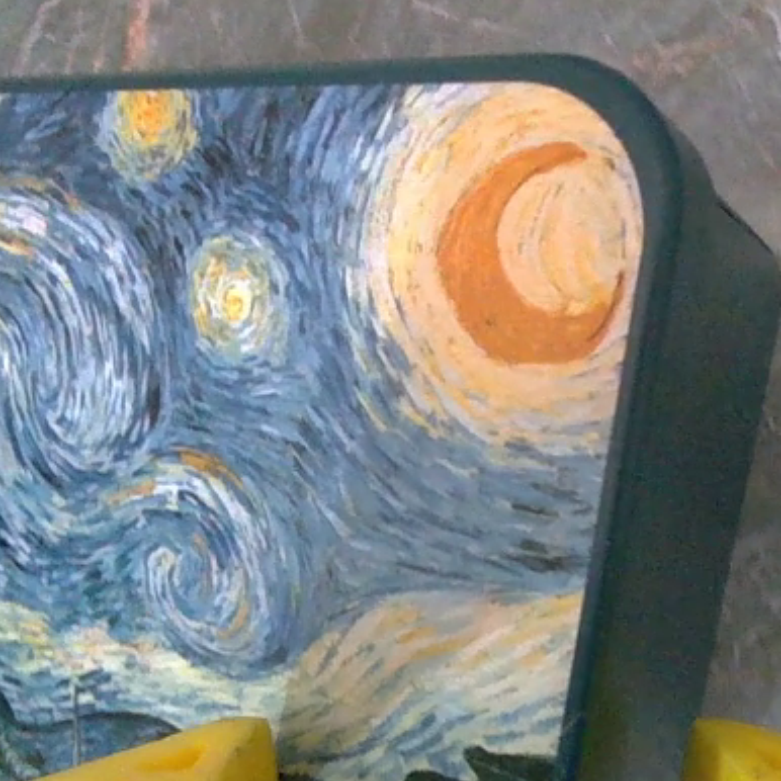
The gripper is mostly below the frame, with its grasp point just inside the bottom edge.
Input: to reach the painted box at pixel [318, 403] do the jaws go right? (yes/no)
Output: No
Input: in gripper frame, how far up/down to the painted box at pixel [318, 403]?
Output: 39 millimetres up
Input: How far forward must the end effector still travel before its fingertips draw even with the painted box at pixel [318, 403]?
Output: ~16 millimetres
